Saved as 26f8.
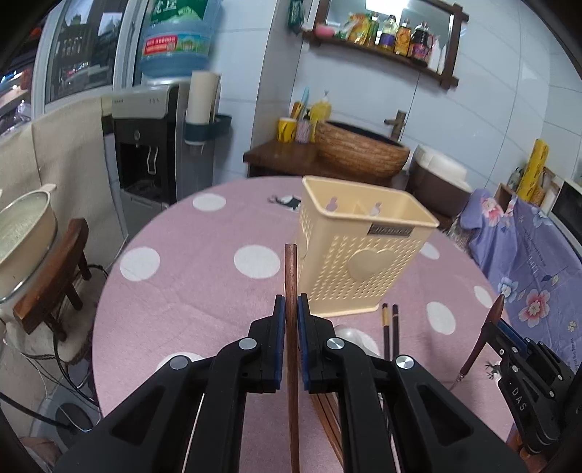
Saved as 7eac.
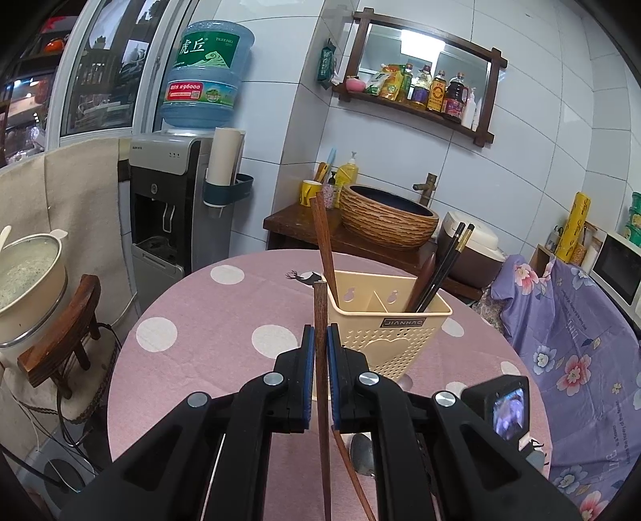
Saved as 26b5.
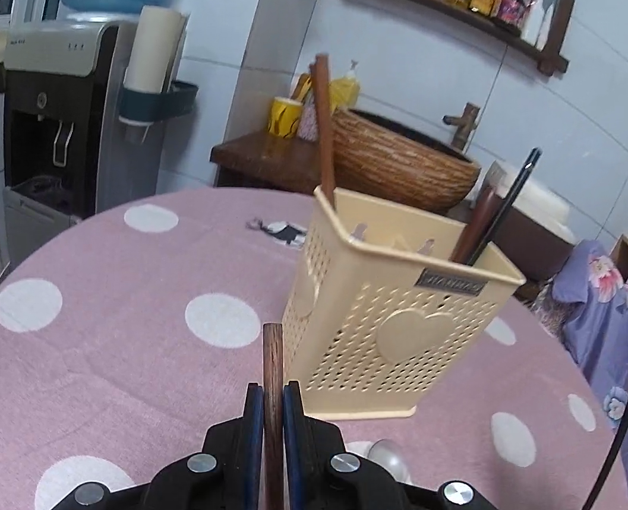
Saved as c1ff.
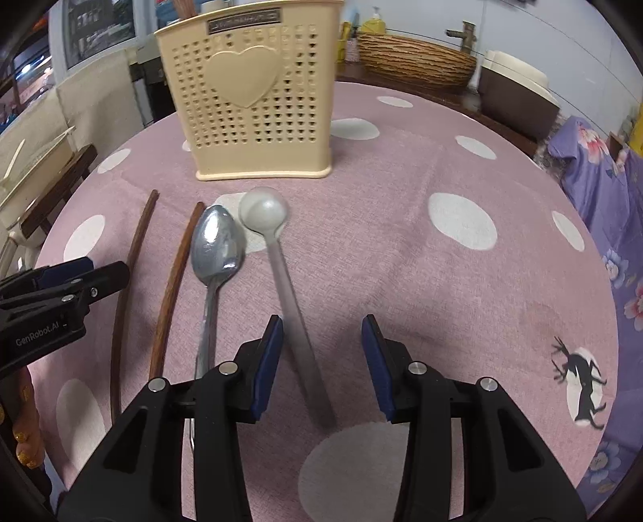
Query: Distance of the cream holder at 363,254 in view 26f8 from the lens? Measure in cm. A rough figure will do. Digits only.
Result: 21
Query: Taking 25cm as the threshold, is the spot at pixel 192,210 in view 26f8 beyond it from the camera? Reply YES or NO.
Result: YES
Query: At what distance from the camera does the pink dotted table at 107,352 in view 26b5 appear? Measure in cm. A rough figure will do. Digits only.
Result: 24
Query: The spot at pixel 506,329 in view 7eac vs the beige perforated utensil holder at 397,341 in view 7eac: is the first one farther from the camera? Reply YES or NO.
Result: YES
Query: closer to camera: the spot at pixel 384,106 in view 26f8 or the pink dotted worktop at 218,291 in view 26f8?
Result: pink dotted worktop at 218,291 in view 26f8
